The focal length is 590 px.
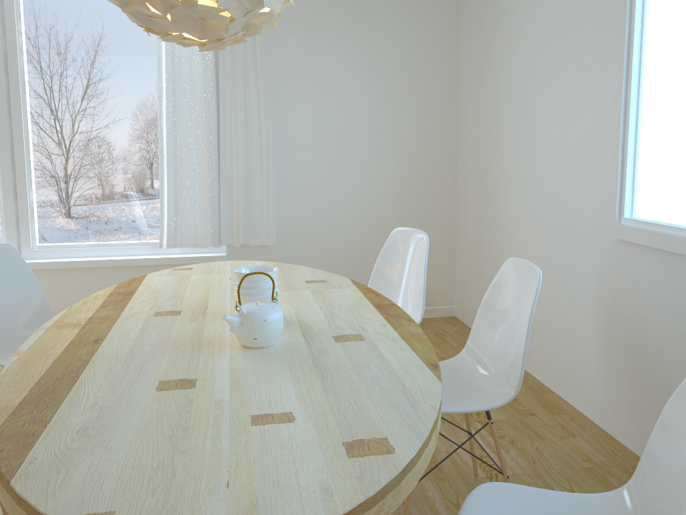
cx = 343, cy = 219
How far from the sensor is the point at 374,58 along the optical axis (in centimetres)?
420

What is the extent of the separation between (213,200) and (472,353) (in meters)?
2.32

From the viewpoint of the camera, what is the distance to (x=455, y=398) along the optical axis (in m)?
2.00

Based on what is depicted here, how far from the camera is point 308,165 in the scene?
4.20 meters

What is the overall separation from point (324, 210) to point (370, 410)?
3.02 metres

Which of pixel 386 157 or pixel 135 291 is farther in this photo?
pixel 386 157

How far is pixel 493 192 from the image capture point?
3.81 metres

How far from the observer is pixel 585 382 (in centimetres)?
285

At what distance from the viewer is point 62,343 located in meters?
1.73

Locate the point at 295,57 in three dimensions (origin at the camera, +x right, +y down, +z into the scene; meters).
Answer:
(-0.33, -1.12, 4.10)

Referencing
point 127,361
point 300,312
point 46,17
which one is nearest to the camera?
point 127,361

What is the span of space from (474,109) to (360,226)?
115 centimetres

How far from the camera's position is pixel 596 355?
2.76 m

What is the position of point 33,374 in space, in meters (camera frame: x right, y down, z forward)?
(-0.78, 0.39, 1.49)

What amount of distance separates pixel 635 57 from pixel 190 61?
8.77 feet

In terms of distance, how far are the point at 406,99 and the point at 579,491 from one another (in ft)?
9.23

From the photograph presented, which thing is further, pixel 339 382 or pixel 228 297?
pixel 228 297

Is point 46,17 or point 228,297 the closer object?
point 228,297

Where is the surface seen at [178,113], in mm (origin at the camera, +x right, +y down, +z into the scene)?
(-1083, -700, 3906)

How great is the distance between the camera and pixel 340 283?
2.46 meters

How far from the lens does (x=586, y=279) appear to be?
2.83m

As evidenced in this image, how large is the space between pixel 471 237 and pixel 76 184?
9.01ft

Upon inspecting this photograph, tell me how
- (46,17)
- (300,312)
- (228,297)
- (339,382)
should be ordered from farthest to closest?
(46,17) → (228,297) → (300,312) → (339,382)
